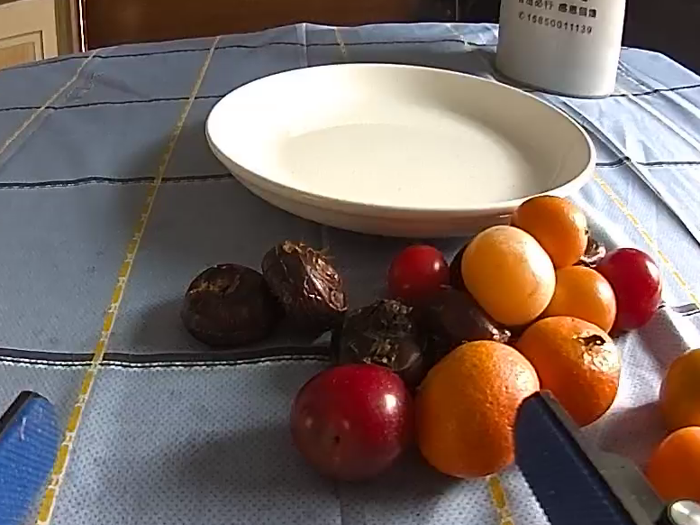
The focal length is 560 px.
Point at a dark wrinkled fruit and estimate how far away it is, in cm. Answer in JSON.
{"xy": [228, 306], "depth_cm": 23.5}
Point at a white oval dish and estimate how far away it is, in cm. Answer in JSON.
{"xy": [359, 147], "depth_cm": 38.7}
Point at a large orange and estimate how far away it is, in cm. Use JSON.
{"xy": [473, 391], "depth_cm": 16.2}
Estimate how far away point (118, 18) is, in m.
1.19
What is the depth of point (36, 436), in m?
0.10
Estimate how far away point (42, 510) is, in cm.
16.9
